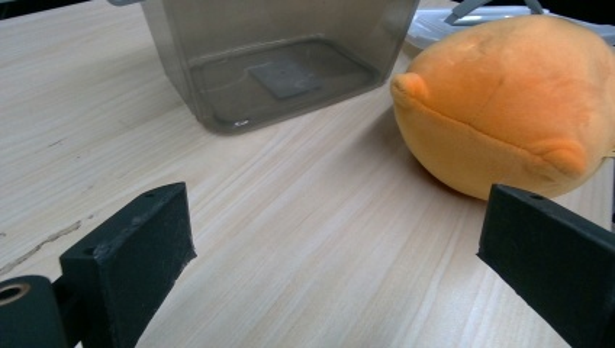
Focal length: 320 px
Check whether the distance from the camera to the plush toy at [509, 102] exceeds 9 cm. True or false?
true
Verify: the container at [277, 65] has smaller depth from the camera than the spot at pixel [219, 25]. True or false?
false
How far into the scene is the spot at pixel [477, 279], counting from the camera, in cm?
~17.9 cm
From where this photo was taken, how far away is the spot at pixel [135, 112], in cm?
~26.1 cm
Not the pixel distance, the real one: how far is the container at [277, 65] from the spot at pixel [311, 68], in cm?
~3.1 cm
